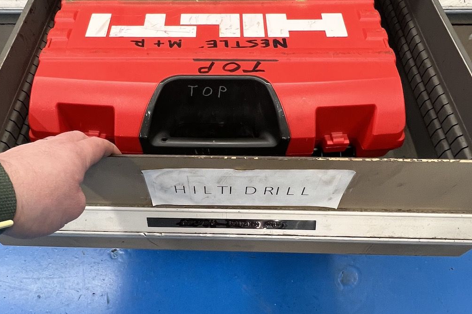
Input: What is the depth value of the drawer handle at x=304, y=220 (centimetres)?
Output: roughly 59.5 centimetres
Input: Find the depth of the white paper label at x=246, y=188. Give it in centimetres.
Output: roughly 53.3 centimetres
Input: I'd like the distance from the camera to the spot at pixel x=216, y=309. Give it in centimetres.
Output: roughly 87.1 centimetres
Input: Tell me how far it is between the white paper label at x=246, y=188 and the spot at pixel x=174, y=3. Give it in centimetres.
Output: roughly 29.5 centimetres
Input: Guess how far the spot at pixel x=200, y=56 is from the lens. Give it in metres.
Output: roughly 0.598 metres
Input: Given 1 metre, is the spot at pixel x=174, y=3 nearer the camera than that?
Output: yes
